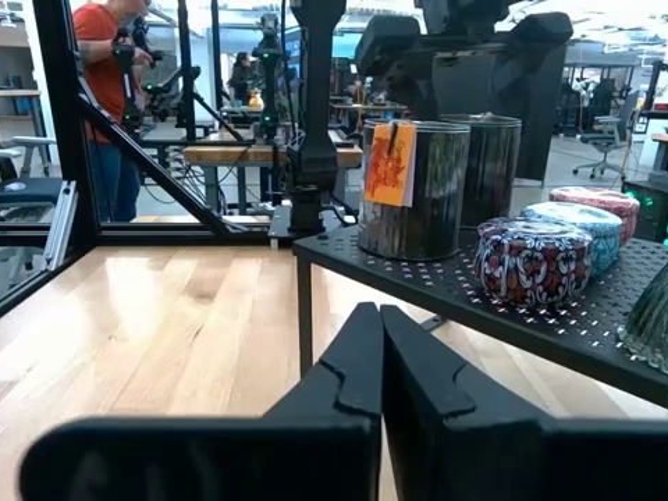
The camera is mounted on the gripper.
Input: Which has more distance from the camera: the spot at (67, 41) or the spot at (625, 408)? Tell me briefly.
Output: I think the spot at (67, 41).
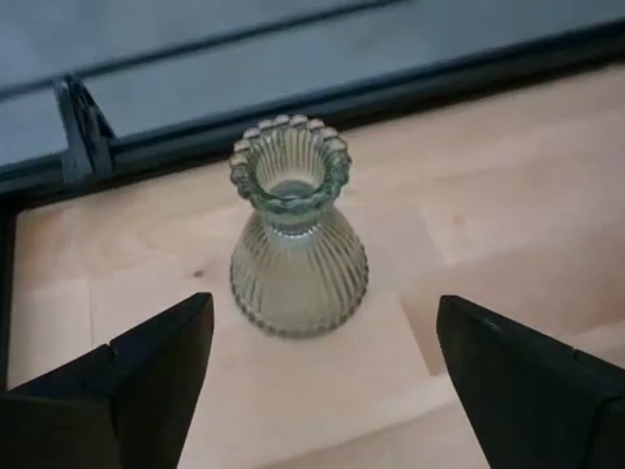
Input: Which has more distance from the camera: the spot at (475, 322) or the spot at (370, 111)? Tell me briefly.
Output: I think the spot at (370, 111).
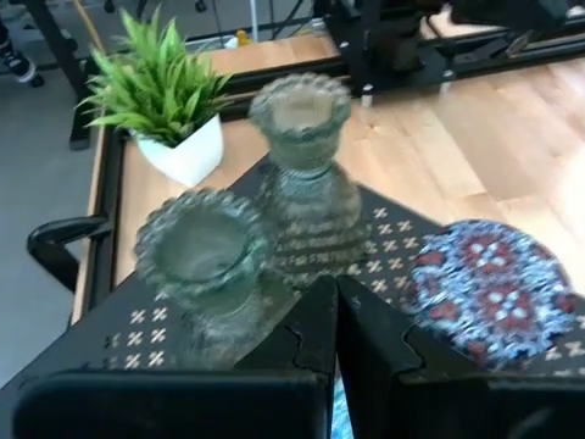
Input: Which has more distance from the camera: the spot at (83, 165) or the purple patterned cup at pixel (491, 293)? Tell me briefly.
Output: I think the spot at (83, 165).
